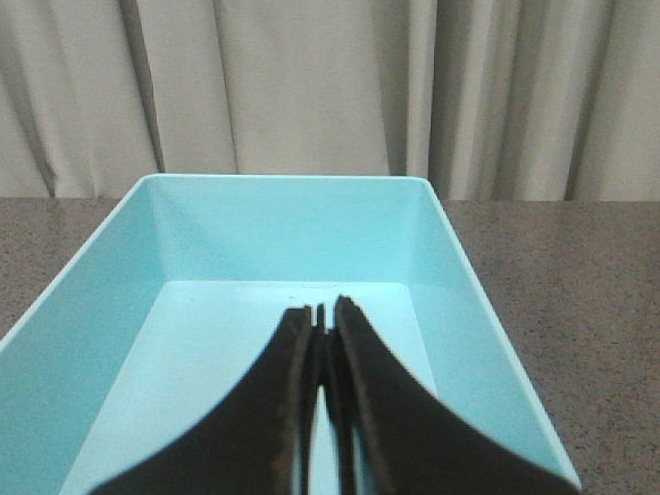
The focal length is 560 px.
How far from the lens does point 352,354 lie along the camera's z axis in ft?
0.319

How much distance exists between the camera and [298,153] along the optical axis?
0.656 meters

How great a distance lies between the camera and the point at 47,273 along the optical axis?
510 mm

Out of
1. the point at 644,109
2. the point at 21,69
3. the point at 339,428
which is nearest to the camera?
the point at 339,428

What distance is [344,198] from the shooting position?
0.462 m

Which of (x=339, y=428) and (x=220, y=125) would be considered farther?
(x=220, y=125)

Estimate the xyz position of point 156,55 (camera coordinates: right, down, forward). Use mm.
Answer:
(-181, -200, 569)

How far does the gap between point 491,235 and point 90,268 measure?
0.412 m

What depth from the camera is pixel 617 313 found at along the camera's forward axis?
475 mm

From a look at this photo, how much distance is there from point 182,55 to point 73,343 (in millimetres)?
355

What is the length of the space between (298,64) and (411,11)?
0.135 m

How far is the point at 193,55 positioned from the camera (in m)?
0.574

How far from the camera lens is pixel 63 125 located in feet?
2.037

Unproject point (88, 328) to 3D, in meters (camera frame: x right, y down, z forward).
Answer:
(-0.149, 0.050, 0.346)

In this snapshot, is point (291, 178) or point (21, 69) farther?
point (21, 69)

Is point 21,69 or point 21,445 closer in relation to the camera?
point 21,445

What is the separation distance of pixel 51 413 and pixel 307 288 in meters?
0.234

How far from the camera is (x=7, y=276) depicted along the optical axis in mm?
505

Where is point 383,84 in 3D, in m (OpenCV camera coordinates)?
(0.061, -0.187, 0.631)

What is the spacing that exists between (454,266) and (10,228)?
0.482 meters

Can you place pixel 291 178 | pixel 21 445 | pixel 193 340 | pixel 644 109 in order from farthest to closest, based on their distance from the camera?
pixel 644 109, pixel 291 178, pixel 193 340, pixel 21 445

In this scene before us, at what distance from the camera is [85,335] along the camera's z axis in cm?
34.2

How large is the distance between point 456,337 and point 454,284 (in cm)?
3.3
